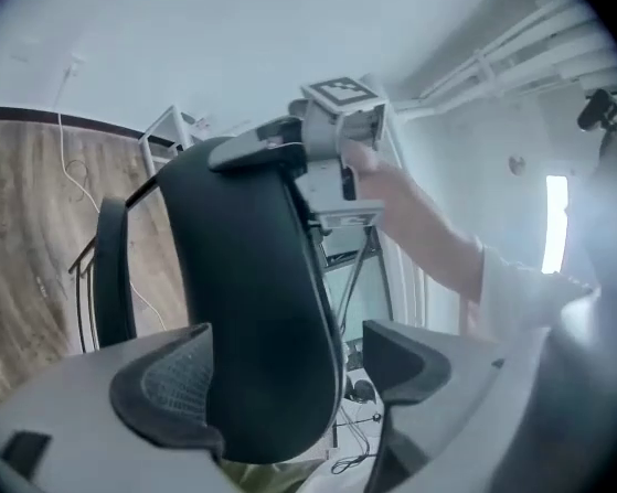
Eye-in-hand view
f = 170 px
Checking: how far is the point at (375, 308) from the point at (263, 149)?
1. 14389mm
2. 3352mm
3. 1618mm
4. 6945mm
2. 3352mm

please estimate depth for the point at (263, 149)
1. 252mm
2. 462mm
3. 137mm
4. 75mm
3. 137mm

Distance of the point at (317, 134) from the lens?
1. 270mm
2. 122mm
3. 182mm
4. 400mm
2. 122mm

